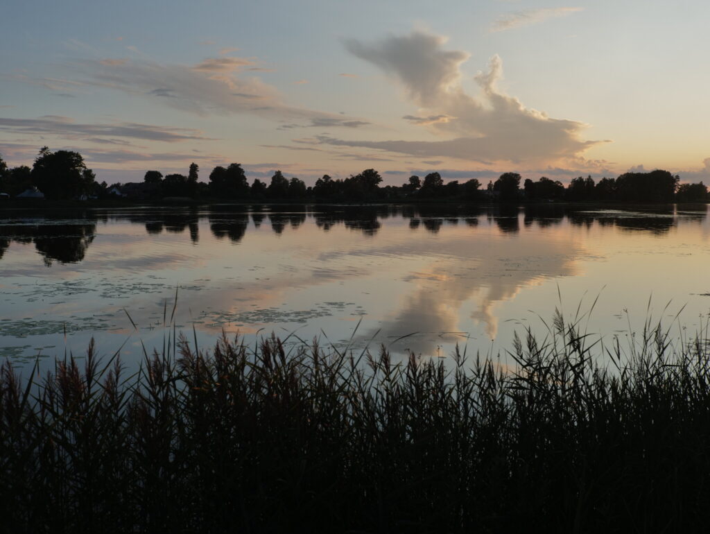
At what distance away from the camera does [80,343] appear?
10.7m

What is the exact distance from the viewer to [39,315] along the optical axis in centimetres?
1281

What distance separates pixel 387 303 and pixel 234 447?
35.4 feet

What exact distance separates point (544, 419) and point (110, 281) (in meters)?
15.9

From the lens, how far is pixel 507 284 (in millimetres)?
17297

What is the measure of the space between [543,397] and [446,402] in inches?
32.5

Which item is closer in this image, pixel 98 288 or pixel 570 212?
pixel 98 288

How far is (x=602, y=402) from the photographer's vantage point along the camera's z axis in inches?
188

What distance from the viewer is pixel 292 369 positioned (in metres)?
4.32

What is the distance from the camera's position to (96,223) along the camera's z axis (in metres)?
46.4

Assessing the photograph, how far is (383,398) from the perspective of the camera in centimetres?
463

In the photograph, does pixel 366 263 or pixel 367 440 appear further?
pixel 366 263

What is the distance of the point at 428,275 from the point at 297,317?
7418 millimetres

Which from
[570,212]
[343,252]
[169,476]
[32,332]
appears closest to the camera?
[169,476]

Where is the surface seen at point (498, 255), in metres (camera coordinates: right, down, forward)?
(6.16, -0.49, 24.83)

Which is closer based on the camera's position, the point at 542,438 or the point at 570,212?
the point at 542,438

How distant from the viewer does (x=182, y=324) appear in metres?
12.1

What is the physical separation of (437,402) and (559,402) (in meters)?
1.01

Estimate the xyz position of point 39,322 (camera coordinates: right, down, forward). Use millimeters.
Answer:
(-6636, 1161, 12203)

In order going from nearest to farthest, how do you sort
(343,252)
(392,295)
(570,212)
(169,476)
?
1. (169,476)
2. (392,295)
3. (343,252)
4. (570,212)

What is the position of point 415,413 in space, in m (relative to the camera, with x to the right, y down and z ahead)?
(0.54, 1.30, 5.14)

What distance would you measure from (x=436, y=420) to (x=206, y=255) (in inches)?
840

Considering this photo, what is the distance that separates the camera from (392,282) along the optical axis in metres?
17.8
